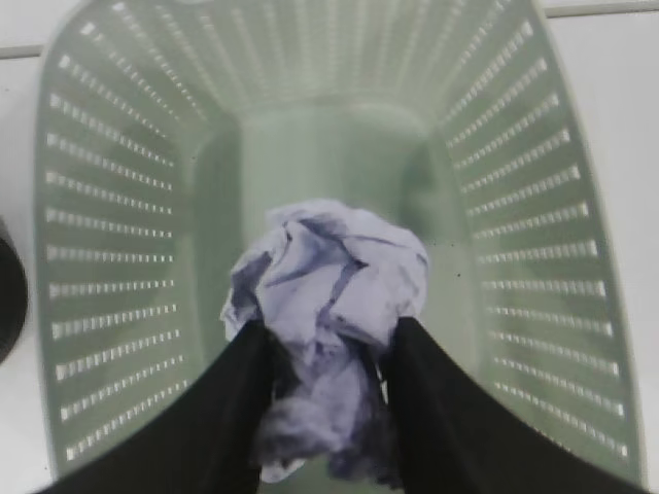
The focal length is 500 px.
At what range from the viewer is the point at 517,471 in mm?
63

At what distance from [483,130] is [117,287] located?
14.9cm

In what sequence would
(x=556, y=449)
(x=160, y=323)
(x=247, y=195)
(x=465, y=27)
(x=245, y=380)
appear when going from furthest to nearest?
(x=247, y=195) → (x=160, y=323) → (x=465, y=27) → (x=245, y=380) → (x=556, y=449)

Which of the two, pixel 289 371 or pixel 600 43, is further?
pixel 600 43

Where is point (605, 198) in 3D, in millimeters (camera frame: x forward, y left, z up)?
(233, -126, 13)

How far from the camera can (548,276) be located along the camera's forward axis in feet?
0.572

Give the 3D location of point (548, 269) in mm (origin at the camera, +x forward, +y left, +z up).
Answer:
(174, -74, -14)

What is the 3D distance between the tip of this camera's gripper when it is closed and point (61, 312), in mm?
81

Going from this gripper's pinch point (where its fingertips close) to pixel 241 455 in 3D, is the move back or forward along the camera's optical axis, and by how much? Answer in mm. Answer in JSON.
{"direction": "back", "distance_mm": 36}

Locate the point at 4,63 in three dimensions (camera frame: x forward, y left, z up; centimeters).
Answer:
(24.2, 15.5, 7.8)

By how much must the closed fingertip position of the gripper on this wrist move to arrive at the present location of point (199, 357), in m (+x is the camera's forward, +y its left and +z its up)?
(0.102, 0.057, -0.032)

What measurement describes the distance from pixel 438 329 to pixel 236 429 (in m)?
0.158

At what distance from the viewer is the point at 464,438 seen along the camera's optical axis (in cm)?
7.1

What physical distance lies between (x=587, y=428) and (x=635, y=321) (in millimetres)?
92

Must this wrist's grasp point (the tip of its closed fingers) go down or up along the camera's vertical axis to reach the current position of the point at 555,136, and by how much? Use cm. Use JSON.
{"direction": "up", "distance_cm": 5.3}

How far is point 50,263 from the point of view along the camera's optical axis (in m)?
0.145

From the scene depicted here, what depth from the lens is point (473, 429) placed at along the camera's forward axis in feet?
0.240

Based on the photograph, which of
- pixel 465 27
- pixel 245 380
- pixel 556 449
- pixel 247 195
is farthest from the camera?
pixel 247 195

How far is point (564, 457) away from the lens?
66 millimetres

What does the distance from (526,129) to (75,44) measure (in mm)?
144

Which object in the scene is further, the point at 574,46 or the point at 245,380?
the point at 574,46

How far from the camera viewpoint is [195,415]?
0.078 metres

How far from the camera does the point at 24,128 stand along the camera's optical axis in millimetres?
239

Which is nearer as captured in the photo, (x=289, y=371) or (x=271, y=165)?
(x=289, y=371)

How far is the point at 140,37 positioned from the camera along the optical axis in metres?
0.168

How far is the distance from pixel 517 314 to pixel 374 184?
8.3 centimetres

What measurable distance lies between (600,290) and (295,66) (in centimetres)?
13.9
